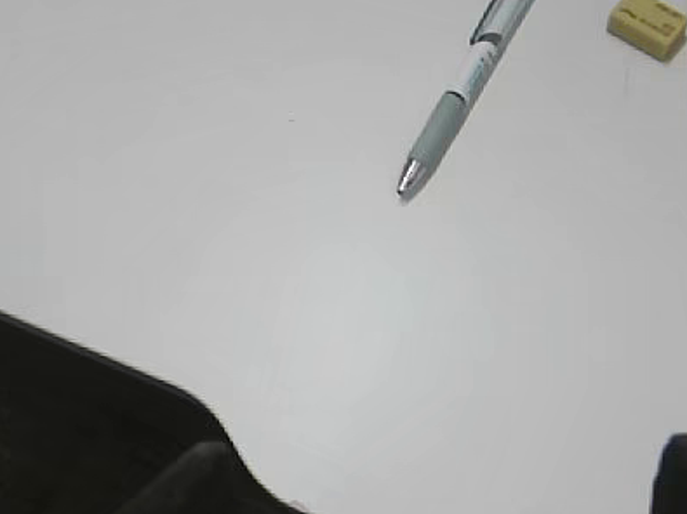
| the eraser width | 2.5 cm |
| the eraser len | 3.6 cm |
| the eraser at (647,21) to the blue pen at (465,85) dist | 9.2 cm |
| lens-to-blue pen distance | 38.3 cm |
